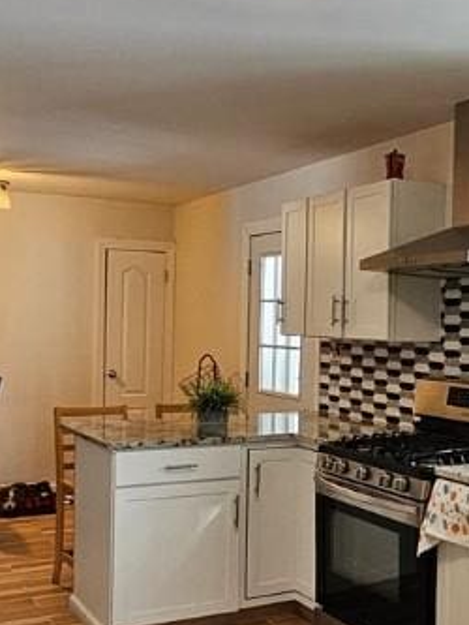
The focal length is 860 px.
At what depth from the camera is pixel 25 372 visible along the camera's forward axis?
22.2 ft

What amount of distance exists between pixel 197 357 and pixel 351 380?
7.51 ft

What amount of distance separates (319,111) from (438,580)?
2.12m

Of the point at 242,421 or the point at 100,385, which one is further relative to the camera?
the point at 100,385

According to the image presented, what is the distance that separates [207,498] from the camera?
384cm

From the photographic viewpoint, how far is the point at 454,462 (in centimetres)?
312

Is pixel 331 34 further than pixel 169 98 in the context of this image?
No

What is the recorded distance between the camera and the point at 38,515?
6.24m

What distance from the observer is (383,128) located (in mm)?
4229

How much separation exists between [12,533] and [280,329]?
2343mm

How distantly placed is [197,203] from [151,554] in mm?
3652

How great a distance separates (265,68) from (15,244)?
12.8 feet

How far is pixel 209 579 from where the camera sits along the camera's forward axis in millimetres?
3853

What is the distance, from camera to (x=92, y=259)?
700 cm

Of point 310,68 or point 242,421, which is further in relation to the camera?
point 242,421

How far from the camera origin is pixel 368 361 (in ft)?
14.8

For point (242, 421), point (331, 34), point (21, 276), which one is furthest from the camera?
point (21, 276)

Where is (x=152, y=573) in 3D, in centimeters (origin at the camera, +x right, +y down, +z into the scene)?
(-35, 113, 373)

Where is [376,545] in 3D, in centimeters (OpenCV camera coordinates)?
(56, 92, 332)

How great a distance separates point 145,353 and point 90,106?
134 inches

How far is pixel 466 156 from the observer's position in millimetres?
3610

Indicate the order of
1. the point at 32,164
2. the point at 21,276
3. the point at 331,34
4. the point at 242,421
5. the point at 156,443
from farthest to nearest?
the point at 21,276 > the point at 32,164 > the point at 242,421 > the point at 156,443 > the point at 331,34

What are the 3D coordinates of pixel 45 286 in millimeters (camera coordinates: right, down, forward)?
(-1466, -203, 6843)
